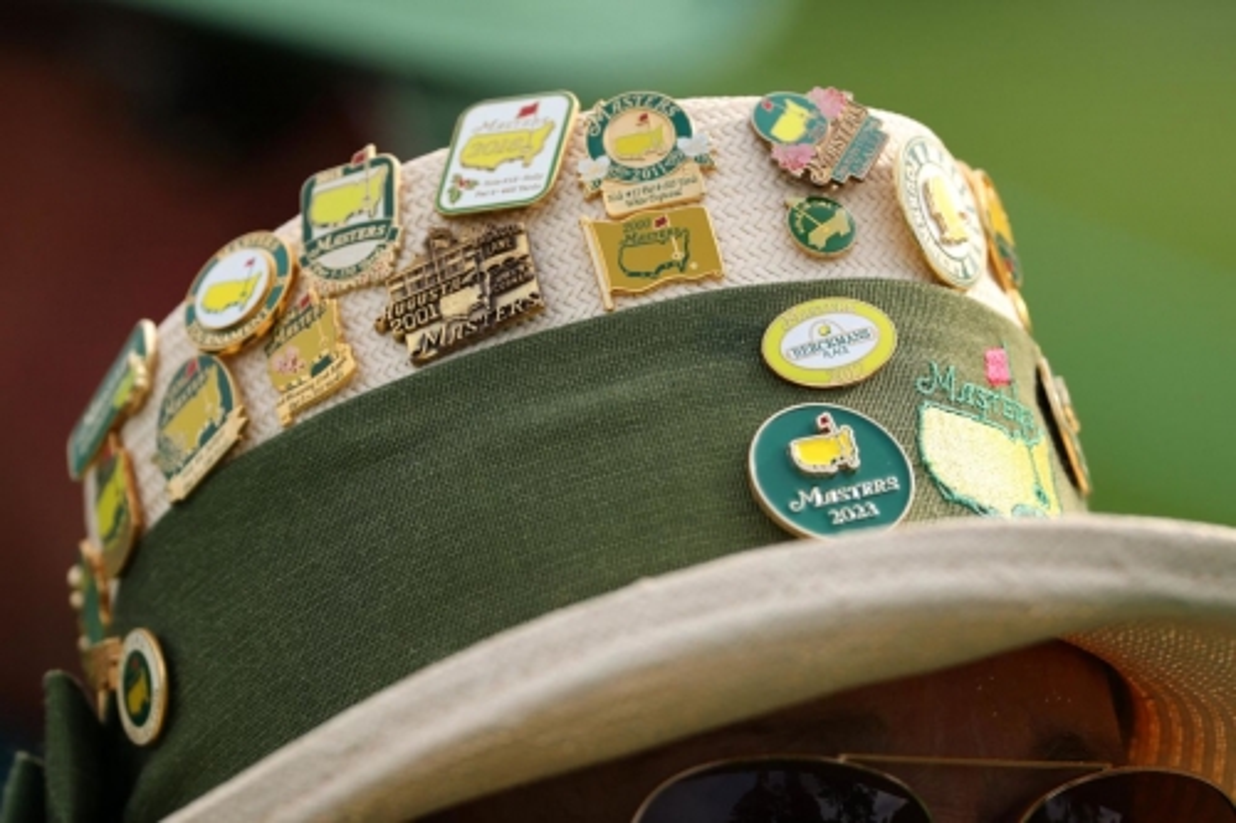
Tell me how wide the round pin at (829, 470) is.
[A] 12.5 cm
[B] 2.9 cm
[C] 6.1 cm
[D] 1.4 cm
B
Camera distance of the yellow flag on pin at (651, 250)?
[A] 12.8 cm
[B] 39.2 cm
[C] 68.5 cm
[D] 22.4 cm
B
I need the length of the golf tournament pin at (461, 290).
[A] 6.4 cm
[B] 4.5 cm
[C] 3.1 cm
C
